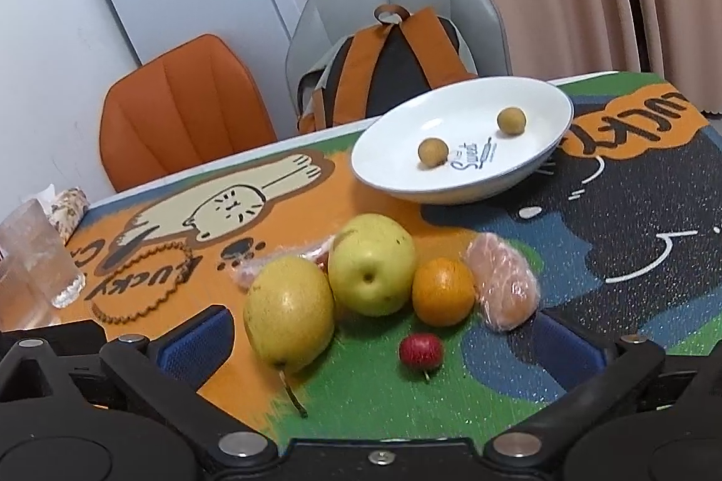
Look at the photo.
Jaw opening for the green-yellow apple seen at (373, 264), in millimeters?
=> 53 millimeters
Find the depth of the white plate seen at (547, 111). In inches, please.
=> 16.0 inches
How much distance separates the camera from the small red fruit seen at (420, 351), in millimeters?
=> 244 millimeters
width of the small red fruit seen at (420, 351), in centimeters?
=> 2.6 centimeters
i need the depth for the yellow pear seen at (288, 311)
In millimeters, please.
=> 264 millimeters
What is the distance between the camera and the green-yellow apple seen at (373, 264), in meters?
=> 0.269 meters
